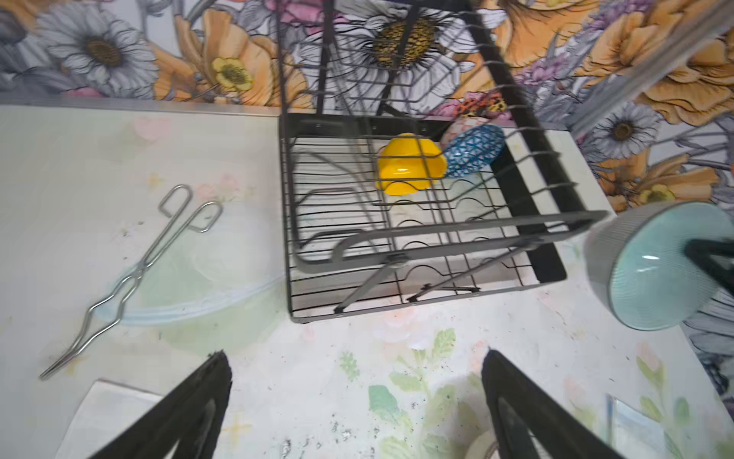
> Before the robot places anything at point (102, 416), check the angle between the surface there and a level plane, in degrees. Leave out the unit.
1
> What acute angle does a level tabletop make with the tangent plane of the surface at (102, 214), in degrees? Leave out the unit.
0
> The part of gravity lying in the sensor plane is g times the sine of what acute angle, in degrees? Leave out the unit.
28
